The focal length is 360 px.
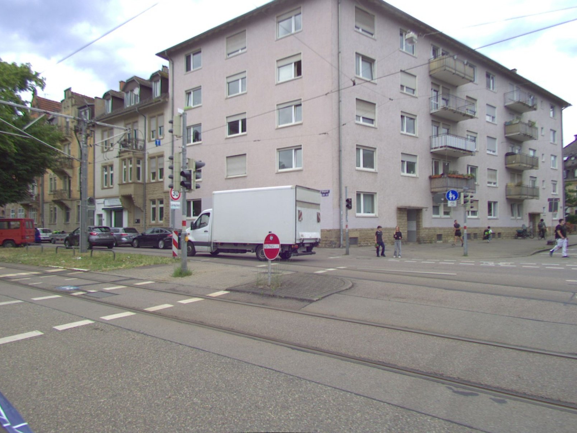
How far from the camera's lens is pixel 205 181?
90.4 feet

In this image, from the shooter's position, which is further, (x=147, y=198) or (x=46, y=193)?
(x=46, y=193)

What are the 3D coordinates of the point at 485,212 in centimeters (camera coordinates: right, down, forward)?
(1737, -32, 3248)

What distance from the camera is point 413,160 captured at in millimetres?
26564

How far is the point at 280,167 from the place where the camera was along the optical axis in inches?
969

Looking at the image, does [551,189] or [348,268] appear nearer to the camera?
[348,268]

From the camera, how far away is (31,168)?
2129 cm

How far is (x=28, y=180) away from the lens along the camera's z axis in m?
21.8

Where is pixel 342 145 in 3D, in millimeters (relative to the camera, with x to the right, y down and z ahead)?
(3272, -4212, 22066)

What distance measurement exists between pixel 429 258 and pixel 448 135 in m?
12.3

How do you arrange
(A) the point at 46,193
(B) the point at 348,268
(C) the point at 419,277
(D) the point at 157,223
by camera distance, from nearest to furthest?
(C) the point at 419,277, (B) the point at 348,268, (D) the point at 157,223, (A) the point at 46,193

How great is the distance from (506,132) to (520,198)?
20.9 feet

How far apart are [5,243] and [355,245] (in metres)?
22.0

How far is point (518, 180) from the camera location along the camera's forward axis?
37191mm

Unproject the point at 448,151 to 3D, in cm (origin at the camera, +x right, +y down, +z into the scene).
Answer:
(1176, -466, 2690)

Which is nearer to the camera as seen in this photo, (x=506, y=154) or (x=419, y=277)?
(x=419, y=277)

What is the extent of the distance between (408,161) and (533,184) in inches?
889

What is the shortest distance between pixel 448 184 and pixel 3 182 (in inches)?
1139

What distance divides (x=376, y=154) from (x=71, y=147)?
33.6 m

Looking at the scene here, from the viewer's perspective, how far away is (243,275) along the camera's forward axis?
10392 mm

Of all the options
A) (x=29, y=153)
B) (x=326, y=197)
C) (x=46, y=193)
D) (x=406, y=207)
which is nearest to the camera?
(x=326, y=197)

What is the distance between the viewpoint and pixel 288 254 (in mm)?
15703

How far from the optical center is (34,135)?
2134 centimetres
